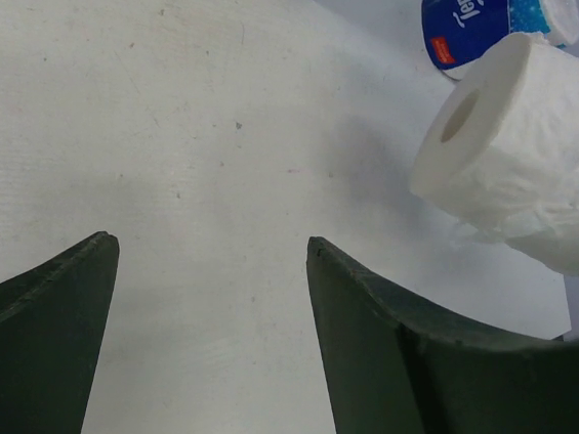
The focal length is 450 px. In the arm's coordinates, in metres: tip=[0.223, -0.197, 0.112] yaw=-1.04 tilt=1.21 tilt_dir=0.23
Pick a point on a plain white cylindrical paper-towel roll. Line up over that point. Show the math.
Plain white cylindrical paper-towel roll: pixel (542, 139)
Going straight down, the gripper lands at: (95, 259)
Offset right in the image ≈ 0.162 m
Offset up in the image ≈ 0.059 m
Image right, in the arm's axes = (cos(yaw), sin(yaw)) = (cos(-1.04), sin(-1.04)) = (0.506, -0.862)
Image up, in the arm's axes = (-sin(yaw), cos(yaw)) = (0.862, 0.506)
Move = offset right × image right + offset up × image up = 0.162 × (0.506, -0.862) + 0.059 × (0.862, 0.506) = (0.133, -0.110) m
Goal = tip + move = (0.223, -0.197) + (0.133, -0.110) = (0.356, -0.307) m
Distance to move = √(0.133² + (-0.110)²) = 0.173 m
Already lined up (within 0.02 m)? 0.173 ≥ 0.02, so no
